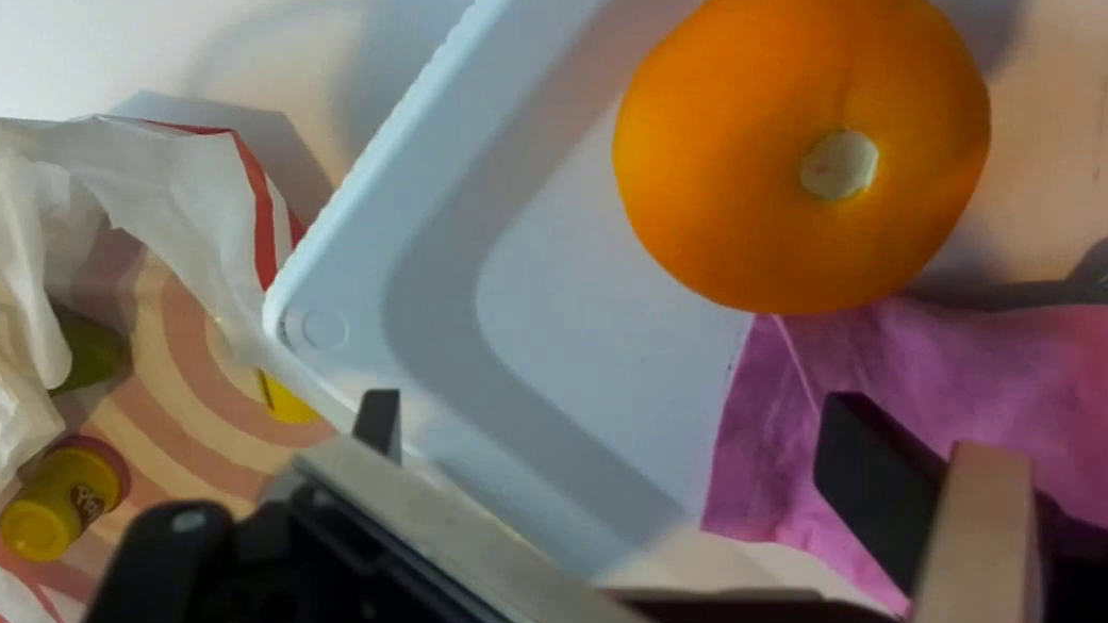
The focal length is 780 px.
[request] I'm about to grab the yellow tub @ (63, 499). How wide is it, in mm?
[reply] I'd estimate 42 millimetres.
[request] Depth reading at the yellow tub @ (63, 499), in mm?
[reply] About 413 millimetres.
